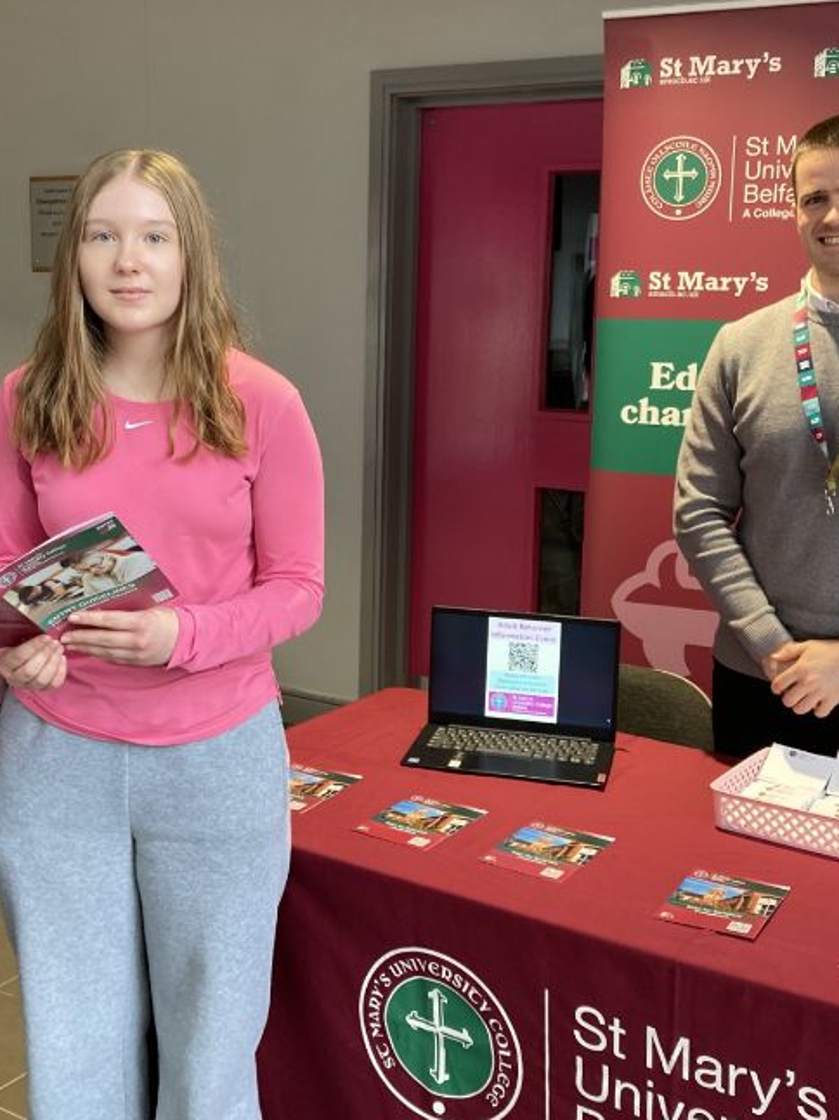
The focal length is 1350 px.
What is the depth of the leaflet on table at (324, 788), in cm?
202.0
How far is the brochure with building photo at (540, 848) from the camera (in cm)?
178.8
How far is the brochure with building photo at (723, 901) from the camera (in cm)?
163.2
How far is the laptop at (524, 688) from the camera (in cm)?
216.4
